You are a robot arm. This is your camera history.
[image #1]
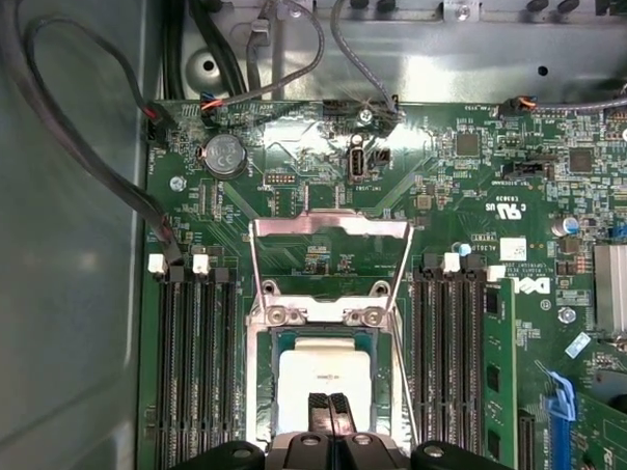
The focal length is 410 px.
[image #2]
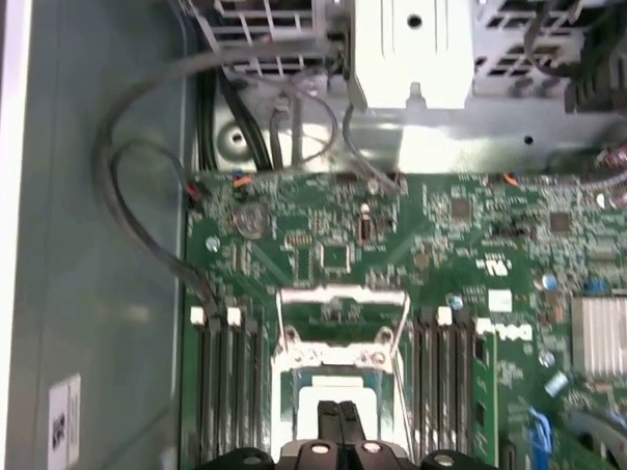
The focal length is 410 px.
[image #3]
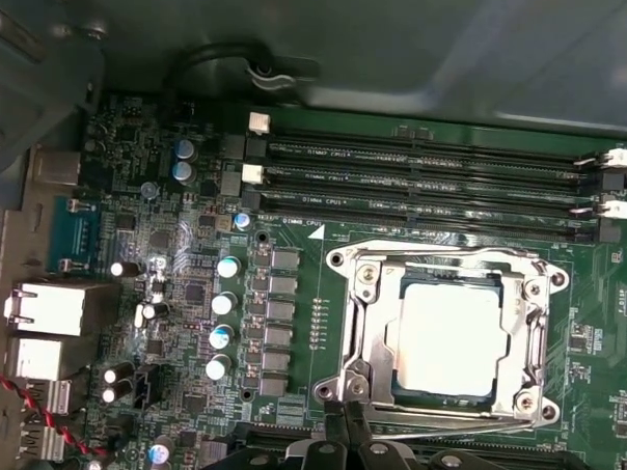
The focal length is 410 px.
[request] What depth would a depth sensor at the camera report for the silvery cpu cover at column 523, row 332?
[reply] about 16.7 centimetres
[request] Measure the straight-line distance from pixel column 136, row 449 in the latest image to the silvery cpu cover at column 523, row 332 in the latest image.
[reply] about 16.7 centimetres
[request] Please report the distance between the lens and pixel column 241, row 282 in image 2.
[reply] about 24.2 centimetres
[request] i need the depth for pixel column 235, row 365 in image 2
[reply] about 23.5 centimetres
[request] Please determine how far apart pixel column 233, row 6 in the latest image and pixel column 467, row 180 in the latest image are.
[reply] about 11.4 centimetres
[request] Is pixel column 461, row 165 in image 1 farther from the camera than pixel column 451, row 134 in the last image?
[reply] yes
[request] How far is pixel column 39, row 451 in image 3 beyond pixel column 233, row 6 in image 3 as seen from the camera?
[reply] about 3.9 centimetres
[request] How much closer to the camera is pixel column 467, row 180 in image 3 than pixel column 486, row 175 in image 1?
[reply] 3.5 centimetres
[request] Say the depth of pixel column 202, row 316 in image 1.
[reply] about 19.9 centimetres
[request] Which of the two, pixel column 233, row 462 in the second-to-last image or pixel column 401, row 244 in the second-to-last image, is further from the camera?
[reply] pixel column 401, row 244 in the second-to-last image
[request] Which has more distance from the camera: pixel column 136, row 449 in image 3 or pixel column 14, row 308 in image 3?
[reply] pixel column 136, row 449 in image 3
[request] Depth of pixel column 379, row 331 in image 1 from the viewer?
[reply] about 20.0 centimetres
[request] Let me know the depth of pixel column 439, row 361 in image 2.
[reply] about 23.3 centimetres
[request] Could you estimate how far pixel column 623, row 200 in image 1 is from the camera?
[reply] about 20.8 centimetres
